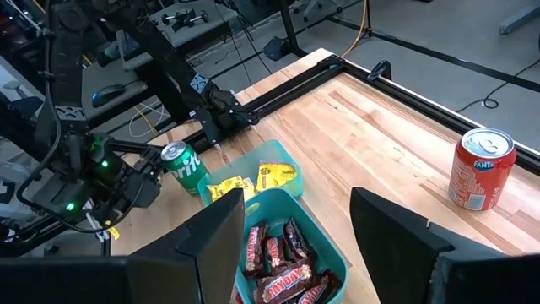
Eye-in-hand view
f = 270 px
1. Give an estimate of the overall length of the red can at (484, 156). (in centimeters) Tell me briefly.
The longest side of the red can at (484, 156) is approximately 12.5 centimeters.
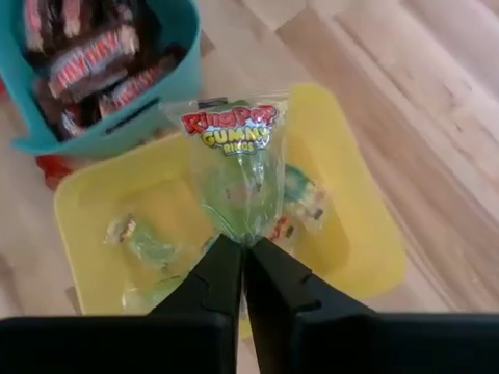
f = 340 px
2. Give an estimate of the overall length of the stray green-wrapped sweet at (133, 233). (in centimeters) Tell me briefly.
The longest side of the stray green-wrapped sweet at (133, 233) is approximately 5.7 centimeters.
